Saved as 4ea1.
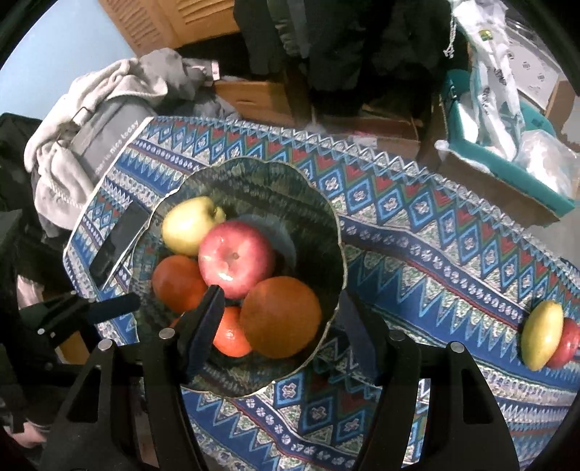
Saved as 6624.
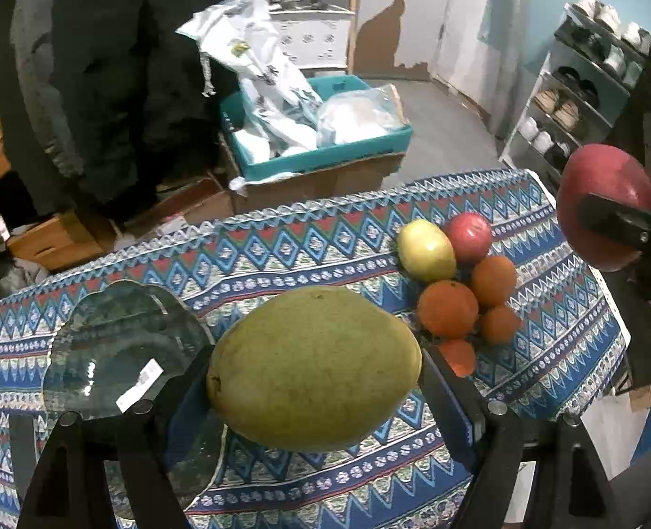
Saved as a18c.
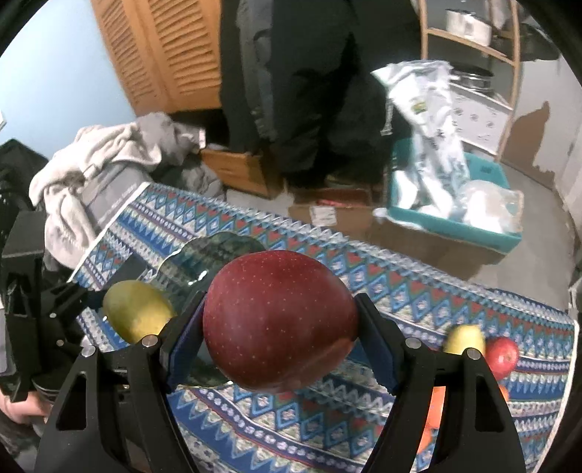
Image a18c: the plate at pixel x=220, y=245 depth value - 0.40 m
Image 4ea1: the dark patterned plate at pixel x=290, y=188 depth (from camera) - 0.25 m
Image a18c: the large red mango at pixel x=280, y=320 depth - 0.08 m
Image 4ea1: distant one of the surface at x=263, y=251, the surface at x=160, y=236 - The surface at x=160, y=236
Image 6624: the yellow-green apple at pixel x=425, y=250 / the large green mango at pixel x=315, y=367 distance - 0.26 m
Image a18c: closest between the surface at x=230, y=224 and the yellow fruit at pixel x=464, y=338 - The yellow fruit at pixel x=464, y=338
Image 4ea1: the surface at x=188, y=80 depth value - 0.56 m
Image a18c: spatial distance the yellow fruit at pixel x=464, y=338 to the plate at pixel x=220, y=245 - 0.41 m
